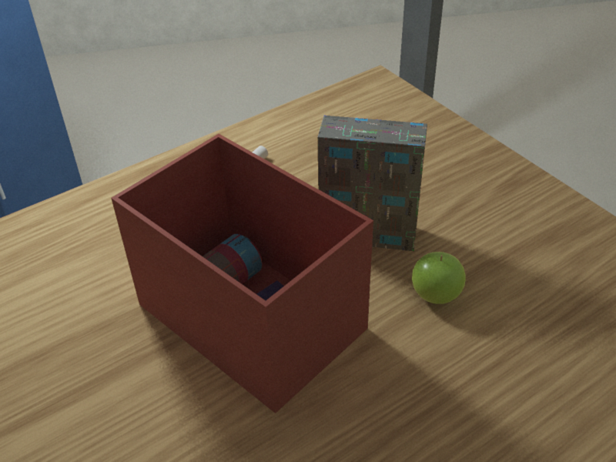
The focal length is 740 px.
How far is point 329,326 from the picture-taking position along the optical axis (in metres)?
1.01

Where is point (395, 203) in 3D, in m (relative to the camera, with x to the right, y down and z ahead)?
(0.139, -0.043, 1.175)

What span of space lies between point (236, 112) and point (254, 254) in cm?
200.3

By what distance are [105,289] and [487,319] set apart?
604mm

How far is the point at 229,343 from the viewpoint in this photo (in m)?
1.00

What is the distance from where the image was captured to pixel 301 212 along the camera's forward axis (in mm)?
1066

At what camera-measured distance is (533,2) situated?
3678 millimetres

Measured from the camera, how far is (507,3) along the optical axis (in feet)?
12.00

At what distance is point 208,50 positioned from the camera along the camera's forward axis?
346.3 cm

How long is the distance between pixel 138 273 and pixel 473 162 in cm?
67.7

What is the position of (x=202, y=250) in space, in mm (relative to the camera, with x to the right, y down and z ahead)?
(-173, 32, 1213)

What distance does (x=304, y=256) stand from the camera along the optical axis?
3.686 feet

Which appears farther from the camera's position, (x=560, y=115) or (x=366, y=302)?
(x=560, y=115)

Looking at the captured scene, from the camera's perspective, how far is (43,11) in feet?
10.86

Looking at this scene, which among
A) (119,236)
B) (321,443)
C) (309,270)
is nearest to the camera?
(309,270)

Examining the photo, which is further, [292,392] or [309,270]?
[292,392]

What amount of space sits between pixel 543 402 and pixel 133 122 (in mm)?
2377
